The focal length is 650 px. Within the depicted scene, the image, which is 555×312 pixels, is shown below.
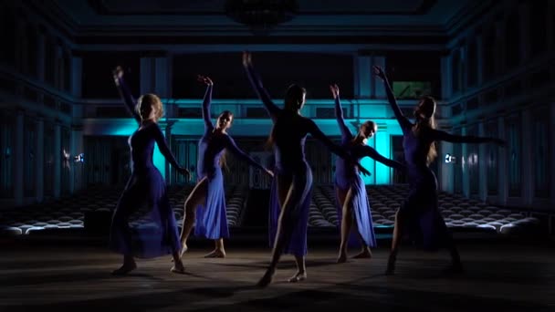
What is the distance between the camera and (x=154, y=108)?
570 centimetres

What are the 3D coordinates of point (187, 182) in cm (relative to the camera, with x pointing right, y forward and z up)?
(-304, 2186, -91)

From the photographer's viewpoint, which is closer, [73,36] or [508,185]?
[508,185]

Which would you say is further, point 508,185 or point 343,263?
point 508,185

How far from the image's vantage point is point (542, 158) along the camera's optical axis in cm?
1501

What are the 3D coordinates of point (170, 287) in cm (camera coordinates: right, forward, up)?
(-77, 464, -95)

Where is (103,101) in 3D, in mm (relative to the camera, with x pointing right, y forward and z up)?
(-5927, 22016, 1851)

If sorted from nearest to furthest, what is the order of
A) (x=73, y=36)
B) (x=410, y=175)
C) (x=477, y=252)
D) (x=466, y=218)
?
(x=410, y=175)
(x=477, y=252)
(x=466, y=218)
(x=73, y=36)

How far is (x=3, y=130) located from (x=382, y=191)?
1051cm

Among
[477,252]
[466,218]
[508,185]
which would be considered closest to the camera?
[477,252]

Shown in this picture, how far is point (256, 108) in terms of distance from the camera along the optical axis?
21.8 metres

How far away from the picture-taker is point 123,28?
2203cm

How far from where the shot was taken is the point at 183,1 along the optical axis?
765 inches

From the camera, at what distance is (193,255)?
297 inches

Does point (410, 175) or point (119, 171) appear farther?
point (119, 171)

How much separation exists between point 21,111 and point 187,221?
1172 centimetres

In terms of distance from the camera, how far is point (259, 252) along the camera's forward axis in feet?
26.5

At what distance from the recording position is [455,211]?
588 inches

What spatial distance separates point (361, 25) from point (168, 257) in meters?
16.2

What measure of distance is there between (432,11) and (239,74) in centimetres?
725

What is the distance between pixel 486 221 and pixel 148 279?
865cm

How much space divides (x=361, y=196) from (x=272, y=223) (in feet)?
6.71

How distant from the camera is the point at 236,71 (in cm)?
2362
